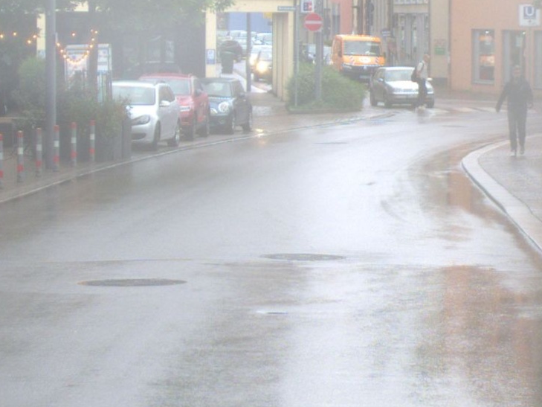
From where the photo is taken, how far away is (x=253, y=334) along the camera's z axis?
16.0 meters

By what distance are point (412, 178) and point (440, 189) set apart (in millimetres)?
185

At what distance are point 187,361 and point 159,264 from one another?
7665mm

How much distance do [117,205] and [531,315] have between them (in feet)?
110

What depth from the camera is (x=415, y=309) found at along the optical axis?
18.8m

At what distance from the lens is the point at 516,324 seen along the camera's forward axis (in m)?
15.3

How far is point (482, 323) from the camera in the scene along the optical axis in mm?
15374

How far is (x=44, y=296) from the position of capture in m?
19.3

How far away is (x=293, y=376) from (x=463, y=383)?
1558 mm

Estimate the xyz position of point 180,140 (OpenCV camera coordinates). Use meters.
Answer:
(-1.95, -1.33, 54.77)

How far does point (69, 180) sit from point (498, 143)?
87.8 feet

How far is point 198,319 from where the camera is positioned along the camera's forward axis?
56.7 ft

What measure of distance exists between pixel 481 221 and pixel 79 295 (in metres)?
4.84

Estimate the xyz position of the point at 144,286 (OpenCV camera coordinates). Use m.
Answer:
(-0.99, 0.64, 20.05)

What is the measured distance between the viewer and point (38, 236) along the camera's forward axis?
39.6 m

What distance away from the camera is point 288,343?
15982 millimetres

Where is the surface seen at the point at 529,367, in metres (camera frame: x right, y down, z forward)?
(1.55, 0.97, 15.24)

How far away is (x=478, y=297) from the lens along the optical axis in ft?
50.2
